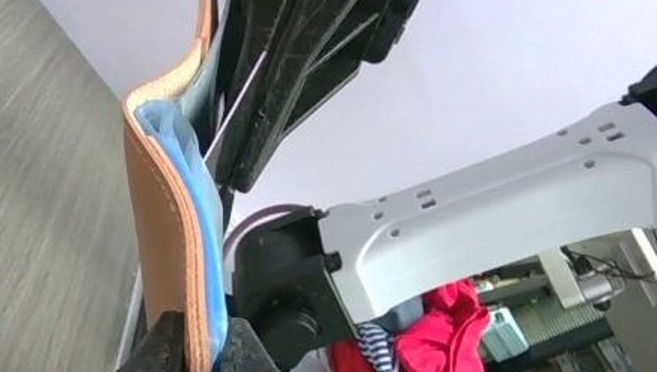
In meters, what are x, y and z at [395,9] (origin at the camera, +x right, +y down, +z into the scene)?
(0.021, -0.059, 0.235)

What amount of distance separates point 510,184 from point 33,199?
0.293 m

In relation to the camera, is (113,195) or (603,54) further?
(603,54)

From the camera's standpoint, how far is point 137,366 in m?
0.101

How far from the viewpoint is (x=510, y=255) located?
396mm

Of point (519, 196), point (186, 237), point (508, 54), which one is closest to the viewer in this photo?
point (186, 237)

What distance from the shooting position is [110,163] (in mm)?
538

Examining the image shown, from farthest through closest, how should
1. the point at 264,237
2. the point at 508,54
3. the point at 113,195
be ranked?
the point at 508,54, the point at 113,195, the point at 264,237

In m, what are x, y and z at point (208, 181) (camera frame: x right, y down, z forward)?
(-0.027, -0.001, 0.142)

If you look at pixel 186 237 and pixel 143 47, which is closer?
pixel 186 237

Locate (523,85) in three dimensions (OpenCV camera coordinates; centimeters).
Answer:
(19.0, -9.8, 70.8)

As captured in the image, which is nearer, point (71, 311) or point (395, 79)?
point (71, 311)

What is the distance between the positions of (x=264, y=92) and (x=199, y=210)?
0.073 m

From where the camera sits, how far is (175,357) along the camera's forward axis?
0.108 m

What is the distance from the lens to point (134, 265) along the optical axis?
0.490 meters

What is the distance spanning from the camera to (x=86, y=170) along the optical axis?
49.4 cm

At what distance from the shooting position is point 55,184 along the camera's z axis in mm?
440

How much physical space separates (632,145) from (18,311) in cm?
34.4

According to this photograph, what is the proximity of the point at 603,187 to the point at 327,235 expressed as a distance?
0.150m

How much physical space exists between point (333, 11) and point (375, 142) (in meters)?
0.539

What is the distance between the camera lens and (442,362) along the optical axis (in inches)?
32.74

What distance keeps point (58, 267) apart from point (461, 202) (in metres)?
0.249

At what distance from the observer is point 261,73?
19.2 cm
